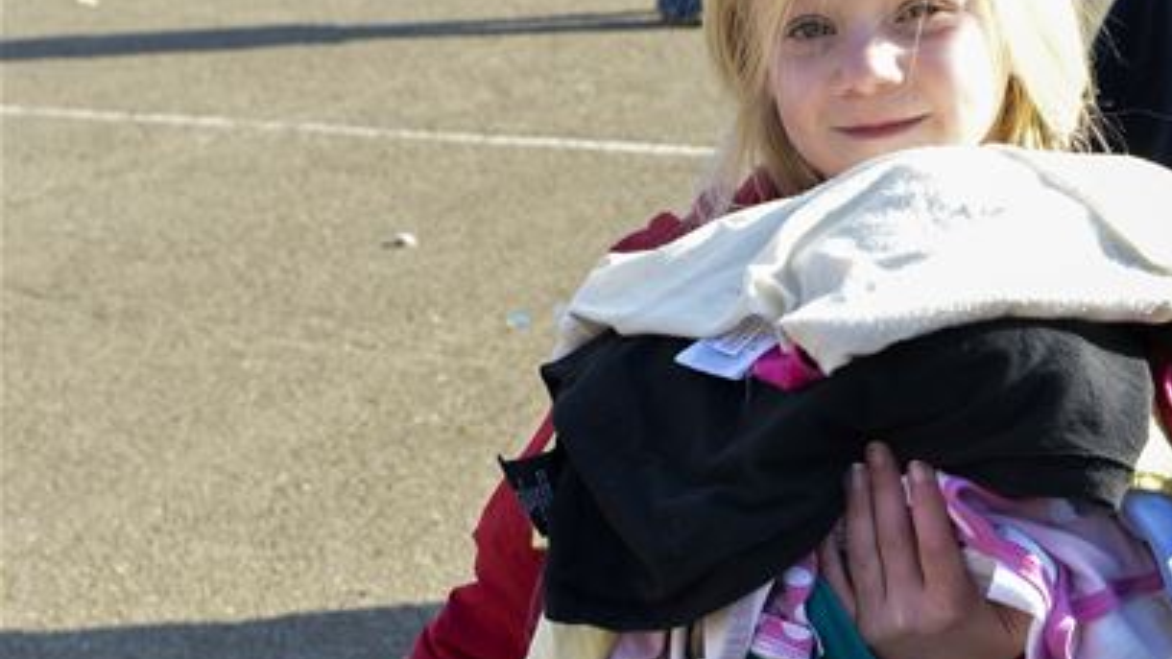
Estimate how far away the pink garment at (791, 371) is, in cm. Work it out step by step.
Endpoints: (757, 358), (818, 380)
True size ≈ 4.8 cm
Size in the image = sqrt((818 - 757)^2 + (380 - 358)^2) = 65 px
Focal length ≈ 2360 px
Distance from the camera = focal length * true size / size in the image = 2360 * 4.8 / 65 = 174.3 cm
